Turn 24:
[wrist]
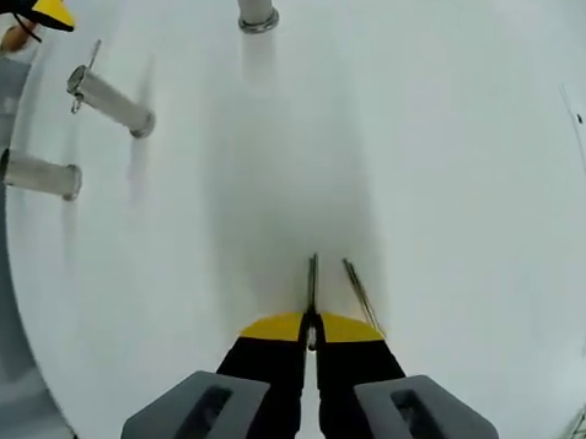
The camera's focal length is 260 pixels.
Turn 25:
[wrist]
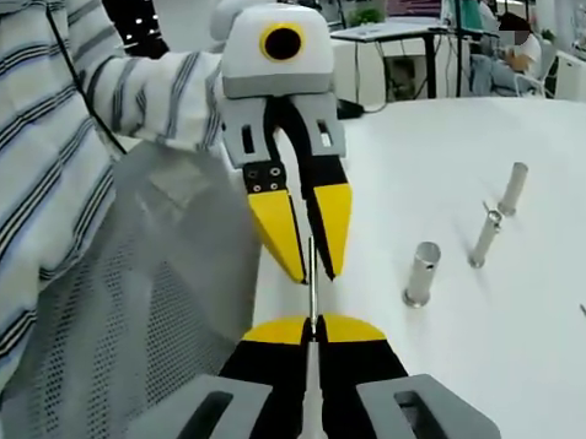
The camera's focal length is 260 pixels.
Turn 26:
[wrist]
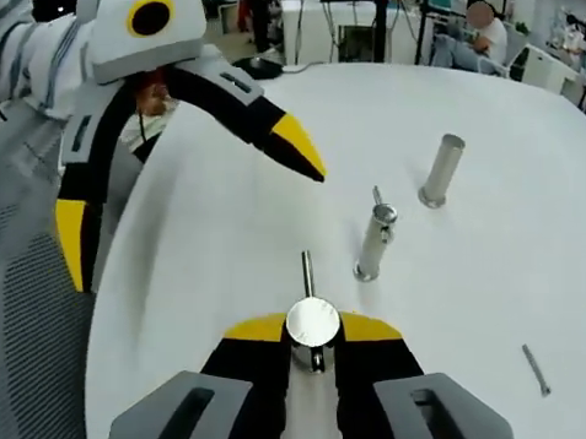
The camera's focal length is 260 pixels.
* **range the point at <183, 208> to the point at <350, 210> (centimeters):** 14.9
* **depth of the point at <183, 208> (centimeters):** 22.5
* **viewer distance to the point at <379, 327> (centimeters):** 9.3
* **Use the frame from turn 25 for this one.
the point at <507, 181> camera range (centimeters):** 26.9
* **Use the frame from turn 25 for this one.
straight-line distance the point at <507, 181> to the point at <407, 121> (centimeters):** 23.6
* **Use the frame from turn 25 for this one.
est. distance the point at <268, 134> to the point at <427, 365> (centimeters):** 20.5
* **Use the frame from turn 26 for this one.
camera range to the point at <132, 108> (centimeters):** 14.3
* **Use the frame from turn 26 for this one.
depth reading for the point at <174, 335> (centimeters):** 15.1
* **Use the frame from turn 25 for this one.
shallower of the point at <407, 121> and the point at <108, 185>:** point at <108, 185>
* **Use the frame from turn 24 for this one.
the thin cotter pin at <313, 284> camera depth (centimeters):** 12.6
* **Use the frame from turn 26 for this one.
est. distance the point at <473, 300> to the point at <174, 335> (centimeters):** 20.8
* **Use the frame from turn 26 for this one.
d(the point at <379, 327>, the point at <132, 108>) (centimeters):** 19.4
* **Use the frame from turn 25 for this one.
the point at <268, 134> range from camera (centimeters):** 15.7
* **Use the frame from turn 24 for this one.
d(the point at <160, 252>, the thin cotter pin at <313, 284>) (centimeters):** 8.5
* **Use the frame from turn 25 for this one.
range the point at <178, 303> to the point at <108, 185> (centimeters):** 11.8
